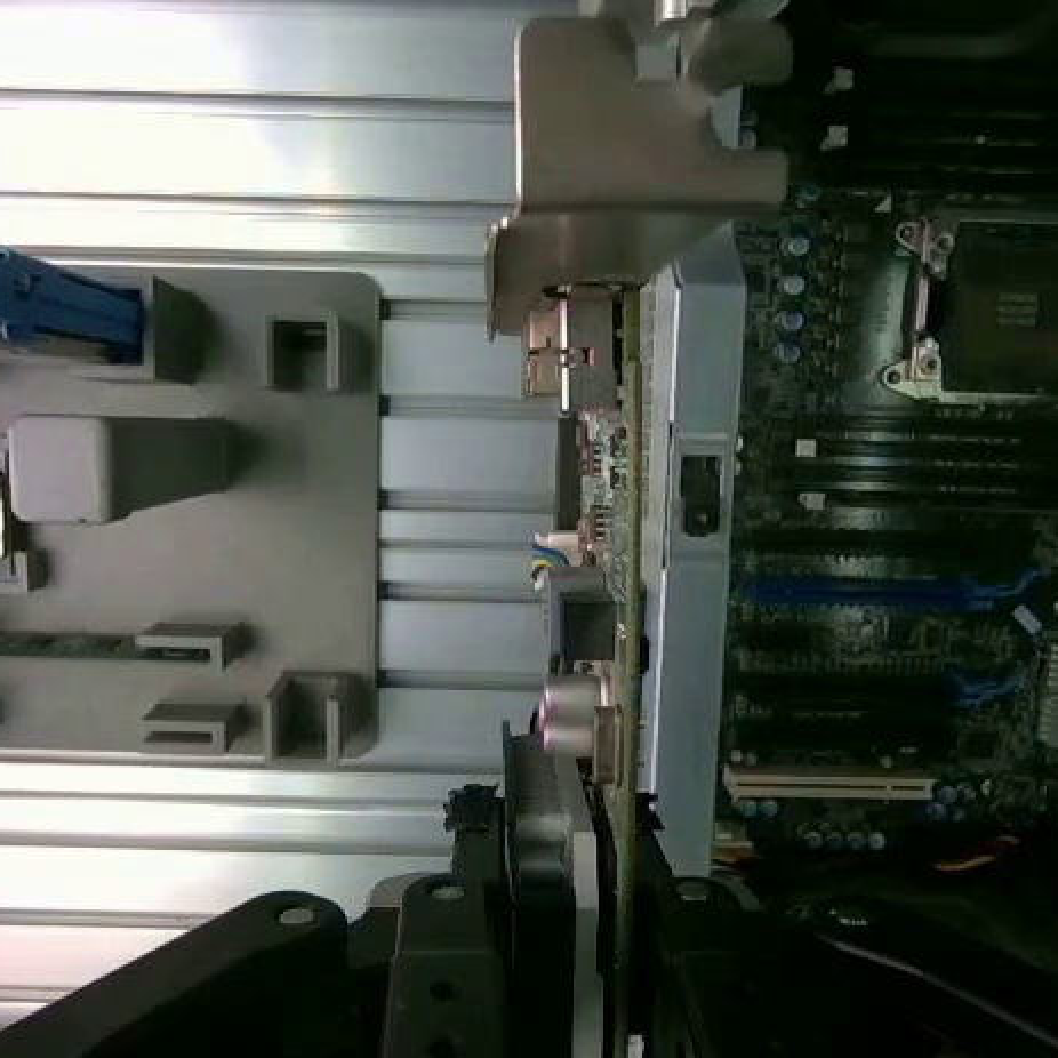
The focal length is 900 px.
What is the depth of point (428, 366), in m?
0.38
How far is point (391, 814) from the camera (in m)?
0.41
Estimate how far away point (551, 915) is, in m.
0.11
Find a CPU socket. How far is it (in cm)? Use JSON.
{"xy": [1013, 307], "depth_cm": 35.6}
